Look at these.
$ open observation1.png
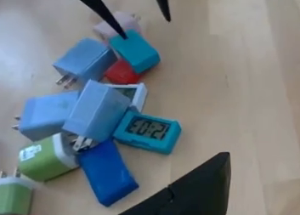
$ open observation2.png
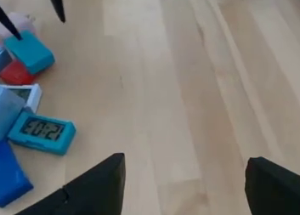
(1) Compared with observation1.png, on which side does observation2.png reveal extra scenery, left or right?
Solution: Right
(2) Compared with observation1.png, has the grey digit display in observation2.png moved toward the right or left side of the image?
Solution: Left
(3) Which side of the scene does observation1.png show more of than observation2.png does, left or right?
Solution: Left
